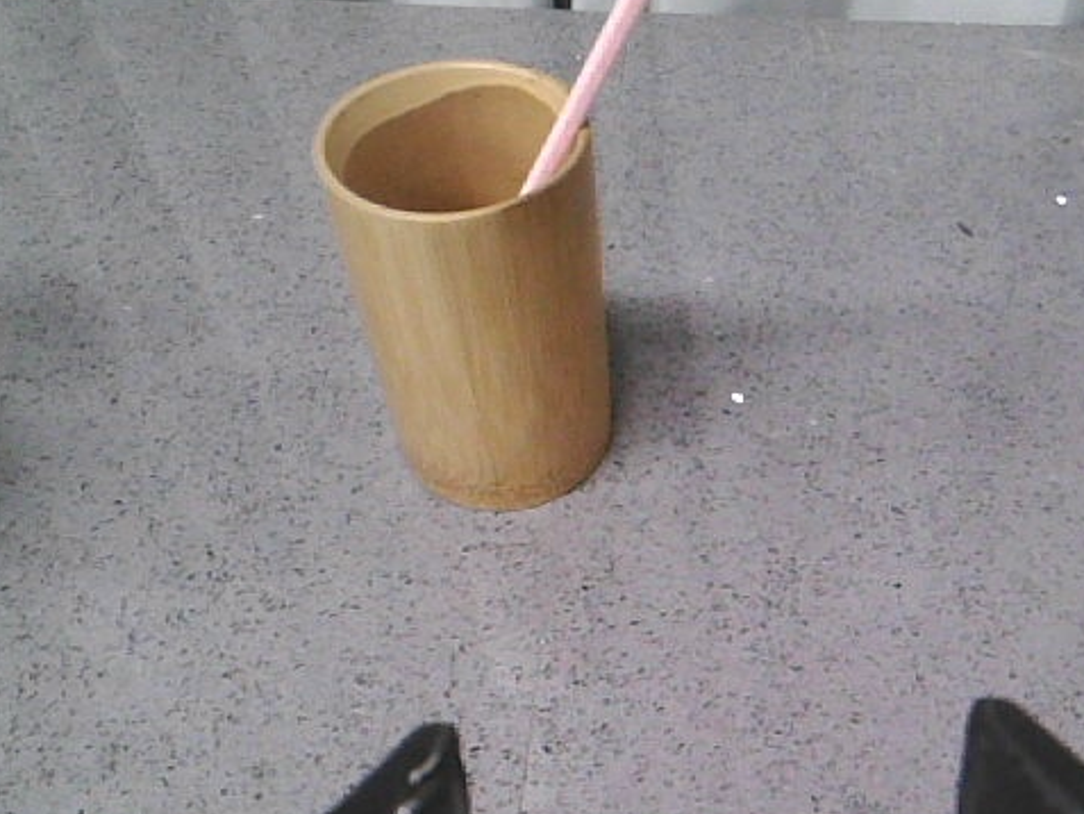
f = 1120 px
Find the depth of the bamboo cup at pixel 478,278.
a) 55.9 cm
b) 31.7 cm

b) 31.7 cm

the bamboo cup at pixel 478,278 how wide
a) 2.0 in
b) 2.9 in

b) 2.9 in

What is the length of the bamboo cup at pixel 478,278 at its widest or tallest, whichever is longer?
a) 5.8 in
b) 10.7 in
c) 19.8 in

a) 5.8 in

